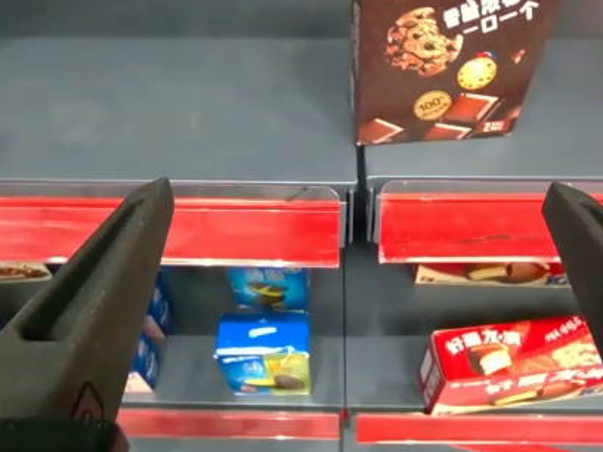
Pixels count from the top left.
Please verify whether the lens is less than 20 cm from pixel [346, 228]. no
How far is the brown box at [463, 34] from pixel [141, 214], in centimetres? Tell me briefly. Around 19.7 cm.
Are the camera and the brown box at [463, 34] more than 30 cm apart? no
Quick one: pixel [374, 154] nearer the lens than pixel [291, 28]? yes
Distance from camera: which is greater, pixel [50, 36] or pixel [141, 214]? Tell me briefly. Pixel [50, 36].
